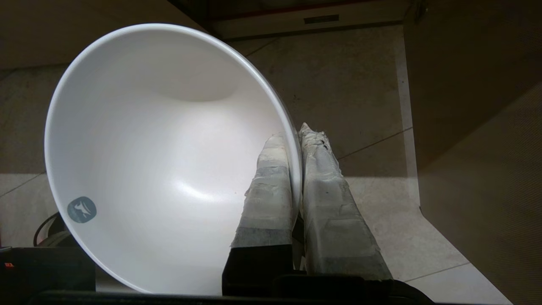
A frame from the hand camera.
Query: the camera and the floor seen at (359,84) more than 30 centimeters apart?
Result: yes
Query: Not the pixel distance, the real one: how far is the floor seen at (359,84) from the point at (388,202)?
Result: approximately 28.8 centimeters
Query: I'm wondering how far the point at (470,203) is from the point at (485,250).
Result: approximately 6.0 centimeters
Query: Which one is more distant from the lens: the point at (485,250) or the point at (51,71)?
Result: the point at (51,71)
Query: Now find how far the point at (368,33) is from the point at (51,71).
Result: approximately 92.0 centimeters
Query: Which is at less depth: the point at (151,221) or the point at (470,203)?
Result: the point at (151,221)
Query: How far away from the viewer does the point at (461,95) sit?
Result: approximately 34.8 centimeters
